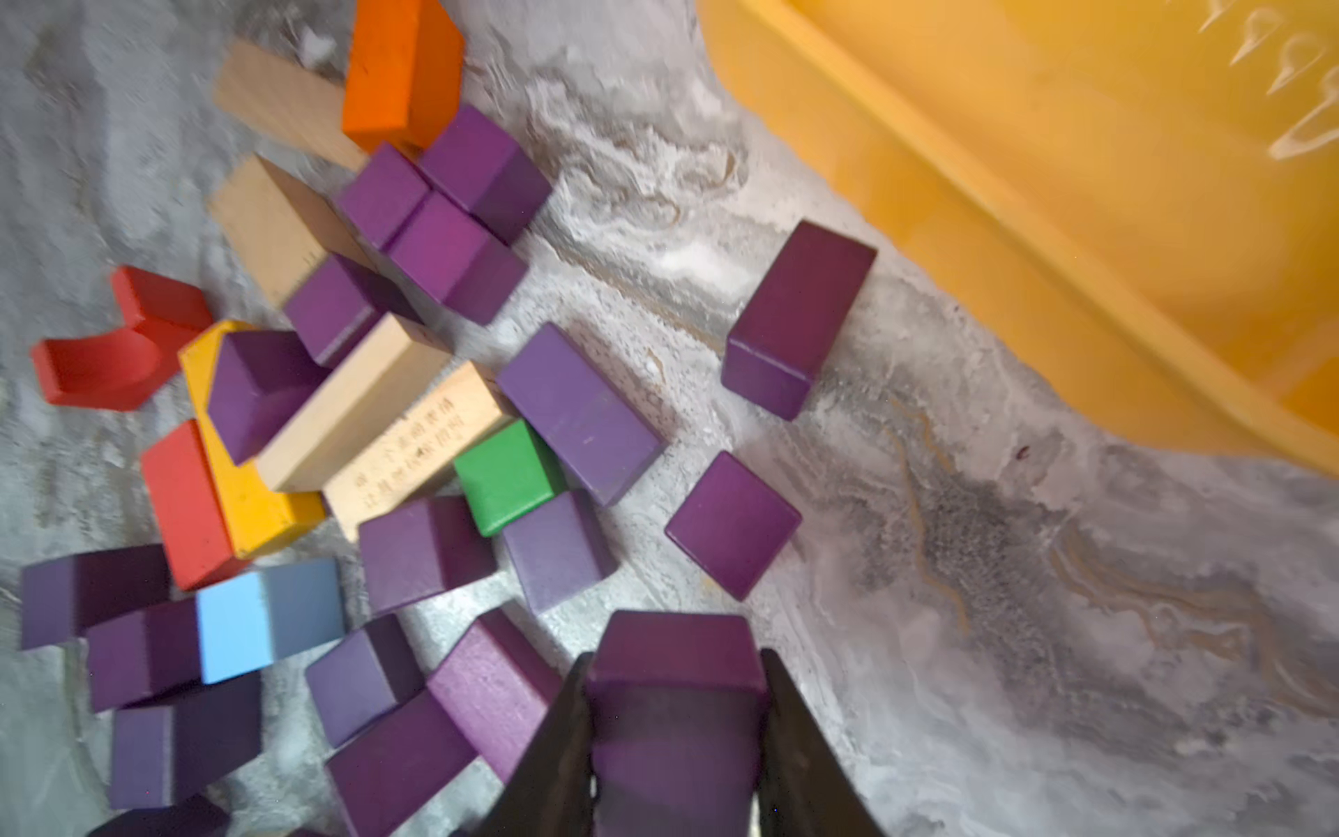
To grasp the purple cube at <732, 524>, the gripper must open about 1.2 in.
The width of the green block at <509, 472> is 1.3 in.
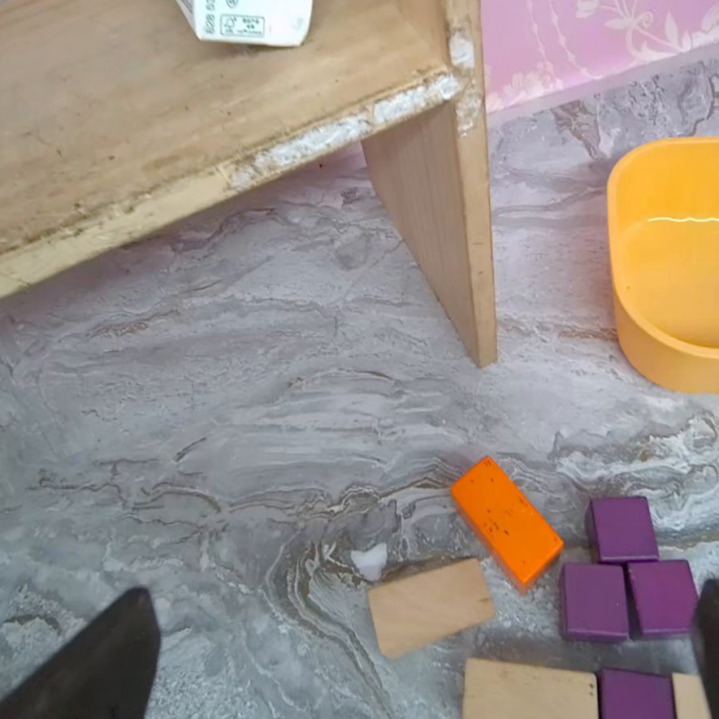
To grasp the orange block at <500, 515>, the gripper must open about 1.2 in.
